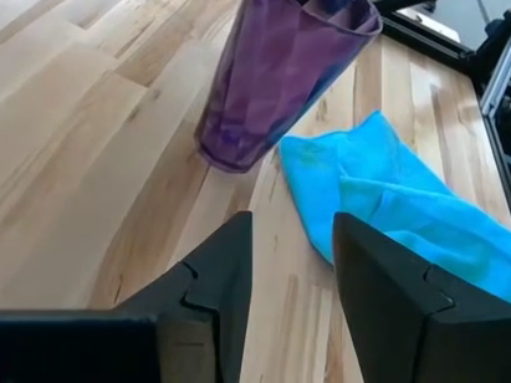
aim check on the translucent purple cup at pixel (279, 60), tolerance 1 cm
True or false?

False.

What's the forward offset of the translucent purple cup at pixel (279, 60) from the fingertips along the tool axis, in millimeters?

164 mm.

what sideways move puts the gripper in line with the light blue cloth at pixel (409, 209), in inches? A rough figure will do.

Right 5 in.

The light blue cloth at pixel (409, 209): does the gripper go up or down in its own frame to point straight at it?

Down.

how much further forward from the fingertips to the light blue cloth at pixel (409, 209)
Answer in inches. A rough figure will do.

10 in.

